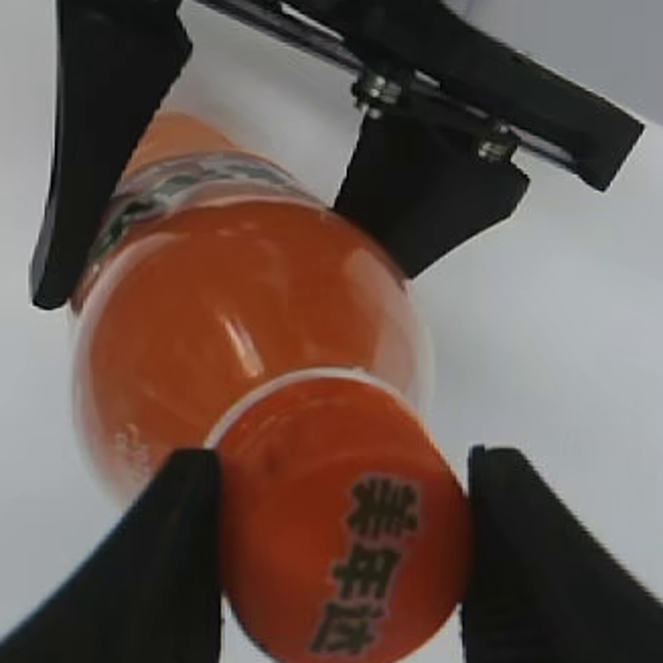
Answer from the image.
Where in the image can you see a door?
I can't find the door in this picture.
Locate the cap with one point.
(349, 560)
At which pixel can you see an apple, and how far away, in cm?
There isn't an apple in this view.
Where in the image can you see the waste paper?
I don't see any waste paper in this image.
